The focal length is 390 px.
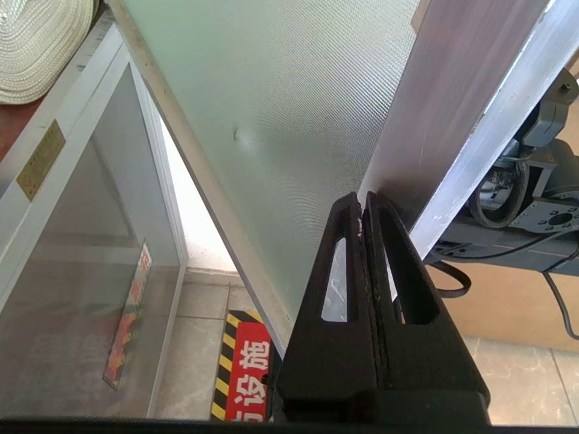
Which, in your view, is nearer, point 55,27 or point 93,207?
point 55,27

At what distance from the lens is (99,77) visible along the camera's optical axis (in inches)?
24.17

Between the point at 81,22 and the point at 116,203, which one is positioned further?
the point at 116,203

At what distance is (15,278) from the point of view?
427mm

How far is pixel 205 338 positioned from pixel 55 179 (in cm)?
124.5

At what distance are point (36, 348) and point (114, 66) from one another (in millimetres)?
435

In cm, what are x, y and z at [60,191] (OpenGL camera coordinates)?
(-28.1, 3.1, -51.1)

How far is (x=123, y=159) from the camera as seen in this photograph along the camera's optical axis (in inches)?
29.20

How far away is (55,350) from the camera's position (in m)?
0.53

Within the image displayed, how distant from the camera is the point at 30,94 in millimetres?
474

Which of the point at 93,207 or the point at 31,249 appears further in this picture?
the point at 93,207

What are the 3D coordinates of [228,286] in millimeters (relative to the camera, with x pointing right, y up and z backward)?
(-273, -316, -1828)

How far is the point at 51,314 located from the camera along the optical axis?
514mm

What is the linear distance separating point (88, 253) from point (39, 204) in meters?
0.17

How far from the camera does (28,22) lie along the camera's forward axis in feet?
1.54

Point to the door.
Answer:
[289, 120]

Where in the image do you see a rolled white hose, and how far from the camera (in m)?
[6,47], 0.438 m

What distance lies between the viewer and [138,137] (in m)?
0.81

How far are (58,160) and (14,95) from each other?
84mm
